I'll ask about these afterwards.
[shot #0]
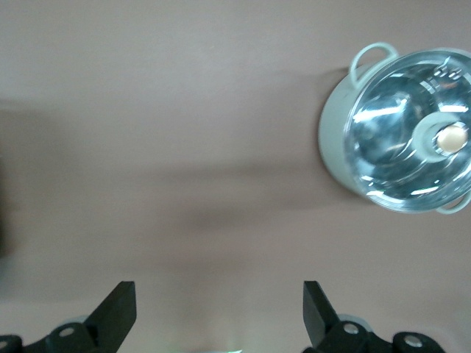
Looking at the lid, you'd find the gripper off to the left in this shot.
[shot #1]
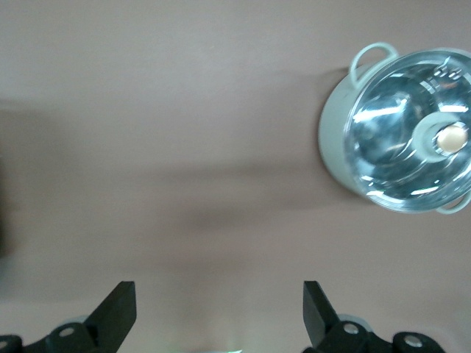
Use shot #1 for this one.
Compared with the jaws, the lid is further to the right in the image.
